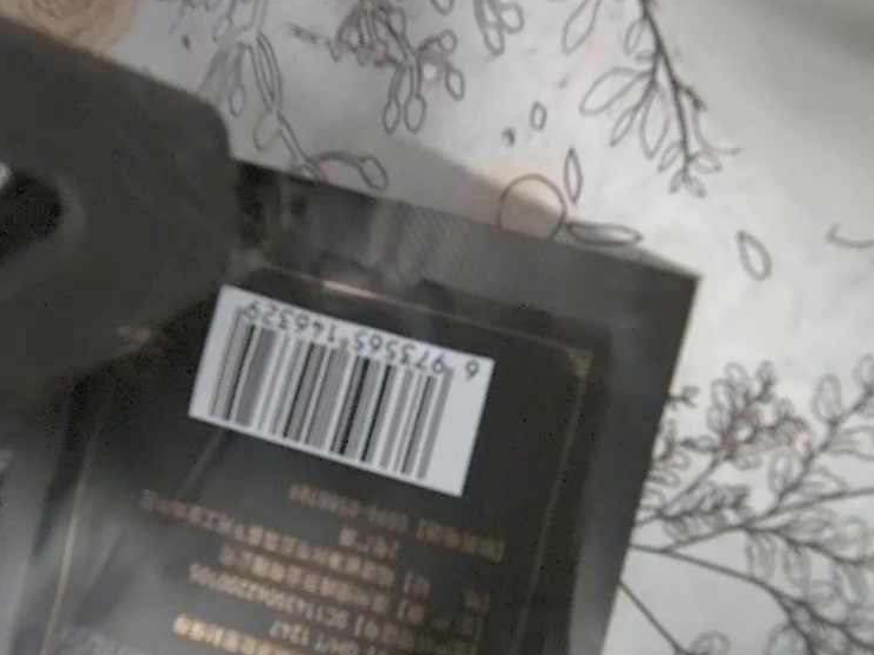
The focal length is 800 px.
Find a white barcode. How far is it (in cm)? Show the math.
Location: (346, 390)
Edges: (202, 351), (476, 428)
Span in pixels = sqrt((476 - 202)^2 + (428 - 351)^2) = 285 px
Real span ≈ 3.5 cm
Depth = focal length * real span / span in pixels = 800 * 3.5 / 285 = 9.8 cm
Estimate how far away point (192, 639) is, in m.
0.10
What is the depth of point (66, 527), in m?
0.10
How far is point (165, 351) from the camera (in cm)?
10.0
